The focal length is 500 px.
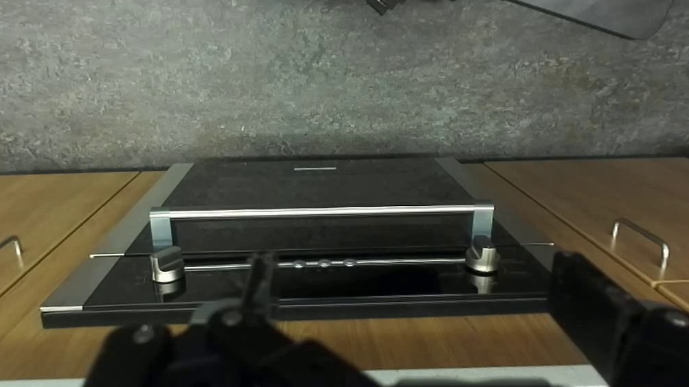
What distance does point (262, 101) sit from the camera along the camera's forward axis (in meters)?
1.106

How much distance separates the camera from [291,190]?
0.758 meters

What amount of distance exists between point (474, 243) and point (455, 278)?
1.89 inches

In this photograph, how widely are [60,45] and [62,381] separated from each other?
0.875 meters

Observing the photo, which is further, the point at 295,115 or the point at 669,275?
the point at 295,115

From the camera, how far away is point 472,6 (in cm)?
107.8

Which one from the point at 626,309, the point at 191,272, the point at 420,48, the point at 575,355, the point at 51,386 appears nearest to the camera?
the point at 626,309

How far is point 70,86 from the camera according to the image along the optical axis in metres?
1.070

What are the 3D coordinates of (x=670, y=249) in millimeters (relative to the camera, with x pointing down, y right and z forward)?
(75, 434, 701)

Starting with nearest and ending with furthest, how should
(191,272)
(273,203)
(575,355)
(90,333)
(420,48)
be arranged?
1. (575,355)
2. (90,333)
3. (191,272)
4. (273,203)
5. (420,48)

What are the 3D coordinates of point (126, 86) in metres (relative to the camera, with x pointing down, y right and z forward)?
(-0.234, -0.475, 1.076)

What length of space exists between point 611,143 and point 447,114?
39.3 centimetres

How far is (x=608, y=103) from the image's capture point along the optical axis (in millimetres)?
1175

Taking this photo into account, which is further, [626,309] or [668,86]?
[668,86]

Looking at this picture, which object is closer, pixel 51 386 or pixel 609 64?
pixel 51 386

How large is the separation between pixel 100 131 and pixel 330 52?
544mm

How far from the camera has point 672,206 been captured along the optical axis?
86.7cm

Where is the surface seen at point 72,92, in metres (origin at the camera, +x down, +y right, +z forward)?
(-0.222, -0.595, 1.074)

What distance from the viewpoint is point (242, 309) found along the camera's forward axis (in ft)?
0.387

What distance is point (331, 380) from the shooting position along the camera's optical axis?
0.288 ft

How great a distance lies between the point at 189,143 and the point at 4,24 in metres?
0.443

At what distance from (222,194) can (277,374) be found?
0.672 meters

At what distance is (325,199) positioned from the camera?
705mm
